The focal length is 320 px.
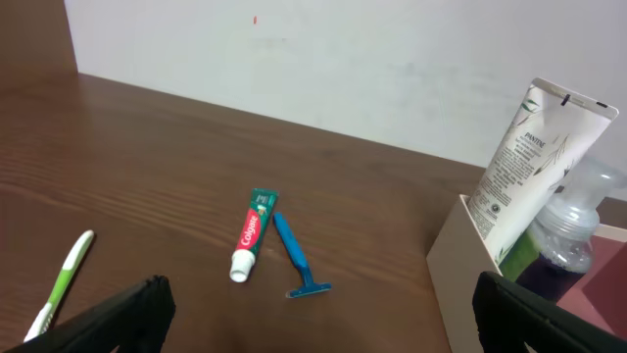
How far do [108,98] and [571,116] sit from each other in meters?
0.654

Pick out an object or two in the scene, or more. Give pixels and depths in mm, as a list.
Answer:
- tube [534, 168]: 245 mm
- bottle [567, 235]: 253 mm
- container wall [460, 265]: 283 mm

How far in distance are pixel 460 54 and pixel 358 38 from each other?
170 millimetres

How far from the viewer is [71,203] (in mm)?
335

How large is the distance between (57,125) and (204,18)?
0.286 metres

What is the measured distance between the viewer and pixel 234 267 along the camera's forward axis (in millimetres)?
285

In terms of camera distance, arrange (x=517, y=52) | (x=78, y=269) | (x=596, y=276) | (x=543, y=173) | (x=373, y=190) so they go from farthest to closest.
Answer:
(x=517, y=52) > (x=373, y=190) > (x=596, y=276) > (x=78, y=269) > (x=543, y=173)

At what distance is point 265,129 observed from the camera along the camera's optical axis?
57.0cm

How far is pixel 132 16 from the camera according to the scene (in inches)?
22.31

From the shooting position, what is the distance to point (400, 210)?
0.439 meters

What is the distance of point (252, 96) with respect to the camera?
60.9cm

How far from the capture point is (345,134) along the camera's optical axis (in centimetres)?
61.9

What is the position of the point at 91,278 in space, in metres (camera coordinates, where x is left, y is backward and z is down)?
(0.190, -0.266, 0.086)

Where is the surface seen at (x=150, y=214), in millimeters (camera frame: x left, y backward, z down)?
(180, -343, 40)

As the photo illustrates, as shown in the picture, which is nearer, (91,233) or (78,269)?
(78,269)

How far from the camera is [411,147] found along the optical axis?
61.3cm

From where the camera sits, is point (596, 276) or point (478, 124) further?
point (478, 124)

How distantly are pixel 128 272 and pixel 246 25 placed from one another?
44.0 cm
